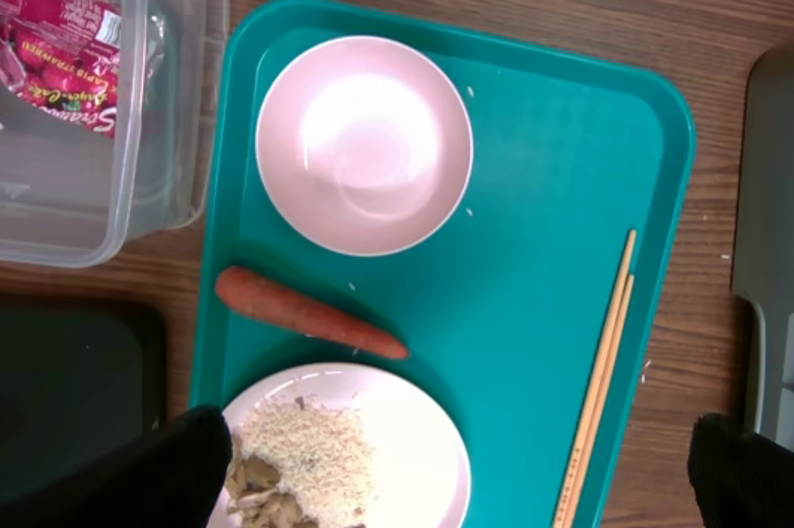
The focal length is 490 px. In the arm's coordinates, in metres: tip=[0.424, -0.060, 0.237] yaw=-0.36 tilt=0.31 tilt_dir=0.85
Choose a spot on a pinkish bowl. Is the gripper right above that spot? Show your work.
Pinkish bowl: pixel (364, 133)
Going straight down, the gripper lands at: (420, 253)
Offset right in the picture ≈ -0.035 m
Offset up in the picture ≈ 0.079 m
Picture right, in the arm's axes = (cos(yaw), sin(yaw)) = (cos(-0.36), sin(-0.36)) = (0.936, -0.352)
Picture up, in the arm's axes = (-sin(yaw), cos(yaw)) = (0.352, 0.936)
Move = offset right · picture right + offset up · picture up = -0.035 · (0.936, -0.352) + 0.079 · (0.352, 0.936) = (-0.005, 0.086) m
Goal = tip + move = (0.424, -0.060) + (-0.005, 0.086) = (0.419, 0.026) m
Length of the move = √((-0.005)² + 0.086²) = 0.086 m
Lined up (within 0.02 m)? 0.086 ≥ 0.02, so no
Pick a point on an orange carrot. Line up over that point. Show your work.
Orange carrot: pixel (261, 299)
Going straight down, the gripper lands at: (420, 253)
Offset right in the picture ≈ -0.099 m
Offset up in the picture ≈ -0.023 m
Picture right, in the arm's axes = (cos(yaw), sin(yaw)) = (cos(-0.36), sin(-0.36)) = (0.936, -0.352)
Picture up, in the arm's axes = (-sin(yaw), cos(yaw)) = (0.352, 0.936)
Move = offset right · picture right + offset up · picture up = -0.099 · (0.936, -0.352) + (-0.023) · (0.352, 0.936) = (-0.101, 0.013) m
Goal = tip + move = (0.424, -0.060) + (-0.101, 0.013) = (0.323, -0.047) m
Length of the move = √((-0.101)² + 0.013²) = 0.102 m
Already lined up (within 0.02 m)? 0.102 ≥ 0.02, so no
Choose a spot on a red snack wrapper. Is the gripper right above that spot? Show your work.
Red snack wrapper: pixel (49, 29)
Going straight down, the gripper lands at: (420, 253)
Offset right in the picture ≈ -0.205 m
Offset up in the picture ≈ 0.131 m
Picture right, in the arm's axes = (cos(yaw), sin(yaw)) = (cos(-0.36), sin(-0.36)) = (0.936, -0.352)
Picture up, in the arm's axes = (-sin(yaw), cos(yaw)) = (0.352, 0.936)
Move = offset right · picture right + offset up · picture up = -0.205 · (0.936, -0.352) + 0.131 · (0.352, 0.936) = (-0.146, 0.195) m
Goal = tip + move = (0.424, -0.060) + (-0.146, 0.195) = (0.278, 0.135) m
Length of the move = √((-0.146)² + 0.195²) = 0.244 m
Lined up (within 0.02 m)? 0.244 ≥ 0.02, so no
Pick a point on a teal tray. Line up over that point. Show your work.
Teal tray: pixel (491, 297)
Going straight down, the gripper lands at: (420, 253)
Offset right in the picture ≈ 0.049 m
Offset up in the picture ≈ -0.032 m
Picture right, in the arm's axes = (cos(yaw), sin(yaw)) = (cos(-0.36), sin(-0.36)) = (0.936, -0.352)
Picture up, in the arm's axes = (-sin(yaw), cos(yaw)) = (0.352, 0.936)
Move = offset right · picture right + offset up · picture up = 0.049 · (0.936, -0.352) + (-0.032) · (0.352, 0.936) = (0.035, -0.047) m
Goal = tip + move = (0.424, -0.060) + (0.035, -0.047) = (0.459, -0.107) m
Length of the move = √(0.035² + (-0.047)²) = 0.059 m
Already lined up (within 0.02 m)? 0.059 ≥ 0.02, so no
